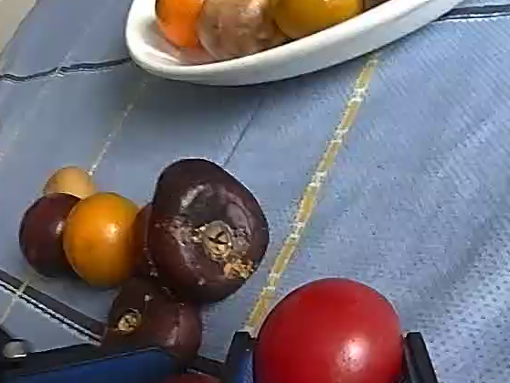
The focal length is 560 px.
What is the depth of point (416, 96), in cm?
20.8
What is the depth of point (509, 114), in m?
0.18
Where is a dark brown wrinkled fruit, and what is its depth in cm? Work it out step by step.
Location: (207, 225)
Opposite edges: (165, 285), (236, 179)
Apparent span = sqrt((236 - 165)^2 + (285 - 179)^2) = 128 px
Physical span: about 4.2 cm
Depth = focal length * physical span / apparent span = 560 * 4.2 / 128 = 18.4 cm
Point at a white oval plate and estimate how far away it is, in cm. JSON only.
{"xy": [338, 47], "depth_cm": 20.0}
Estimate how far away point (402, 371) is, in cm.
11.2
